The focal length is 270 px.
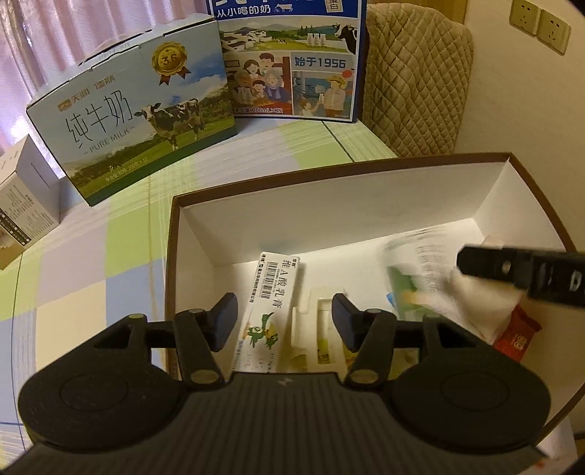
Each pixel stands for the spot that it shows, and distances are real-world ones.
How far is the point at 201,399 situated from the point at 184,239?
0.167 metres

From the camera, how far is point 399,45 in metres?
0.433

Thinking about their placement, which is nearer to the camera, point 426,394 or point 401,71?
point 426,394

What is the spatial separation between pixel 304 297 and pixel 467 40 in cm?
76.1

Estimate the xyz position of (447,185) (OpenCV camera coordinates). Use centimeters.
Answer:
(16.6, -4.8, 24.2)

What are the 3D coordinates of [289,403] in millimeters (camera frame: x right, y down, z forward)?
(1, 38, 52)

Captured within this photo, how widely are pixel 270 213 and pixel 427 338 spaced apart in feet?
0.579

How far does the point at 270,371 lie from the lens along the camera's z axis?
0.205 metres

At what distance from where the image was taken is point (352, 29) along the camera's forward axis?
0.293m

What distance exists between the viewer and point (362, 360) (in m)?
0.068

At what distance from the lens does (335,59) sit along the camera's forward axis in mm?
339

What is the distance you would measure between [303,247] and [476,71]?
0.743 metres

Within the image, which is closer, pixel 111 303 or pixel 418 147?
pixel 111 303

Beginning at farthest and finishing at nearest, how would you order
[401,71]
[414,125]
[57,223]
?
1. [414,125]
2. [401,71]
3. [57,223]

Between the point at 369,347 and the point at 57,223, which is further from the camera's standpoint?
the point at 57,223

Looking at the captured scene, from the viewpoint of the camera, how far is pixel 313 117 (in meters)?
0.434

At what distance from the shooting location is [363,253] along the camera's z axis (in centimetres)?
29.1

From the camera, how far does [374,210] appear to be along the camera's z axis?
0.255 meters

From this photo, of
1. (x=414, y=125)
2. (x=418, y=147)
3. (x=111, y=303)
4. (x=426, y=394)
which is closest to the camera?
(x=426, y=394)

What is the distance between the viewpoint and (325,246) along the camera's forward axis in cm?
29.3

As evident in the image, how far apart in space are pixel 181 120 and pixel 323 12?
25.4 cm

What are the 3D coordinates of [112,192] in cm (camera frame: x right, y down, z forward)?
(-27.1, -6.4, 36.4)

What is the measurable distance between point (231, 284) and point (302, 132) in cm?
27.2
